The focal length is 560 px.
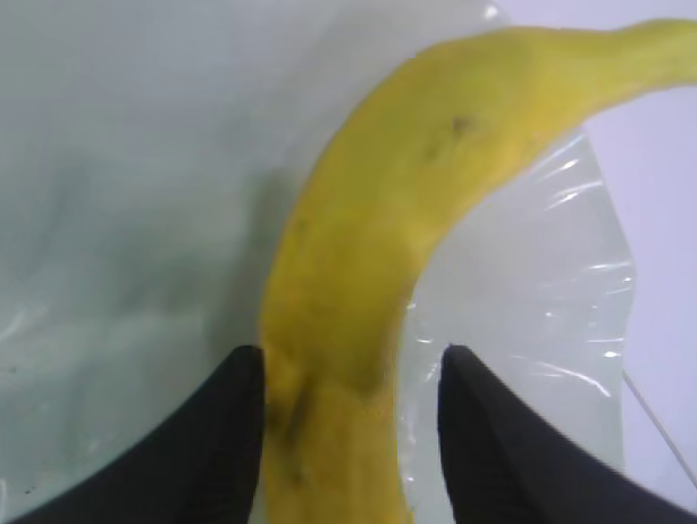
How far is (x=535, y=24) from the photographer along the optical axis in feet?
0.756

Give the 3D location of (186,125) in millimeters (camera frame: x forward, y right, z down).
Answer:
(137, -40, -34)

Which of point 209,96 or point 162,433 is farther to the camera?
point 209,96

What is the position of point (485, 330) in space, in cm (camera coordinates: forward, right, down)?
(22.0, 5.3, 2.6)

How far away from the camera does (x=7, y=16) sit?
0.114 m

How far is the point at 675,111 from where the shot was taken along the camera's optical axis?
0.318m

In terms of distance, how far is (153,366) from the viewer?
144mm

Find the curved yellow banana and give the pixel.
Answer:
(353, 282)

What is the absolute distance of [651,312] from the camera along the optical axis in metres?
0.324

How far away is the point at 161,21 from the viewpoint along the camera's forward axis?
131mm

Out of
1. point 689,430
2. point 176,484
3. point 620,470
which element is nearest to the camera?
point 176,484

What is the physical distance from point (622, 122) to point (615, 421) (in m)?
0.159

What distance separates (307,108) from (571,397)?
200mm

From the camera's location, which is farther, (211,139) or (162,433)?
(211,139)

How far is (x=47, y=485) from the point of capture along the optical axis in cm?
13.1

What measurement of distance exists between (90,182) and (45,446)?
0.061 m

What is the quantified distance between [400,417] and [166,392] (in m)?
0.084

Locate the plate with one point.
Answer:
[547, 282]

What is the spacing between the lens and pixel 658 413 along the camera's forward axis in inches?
13.59
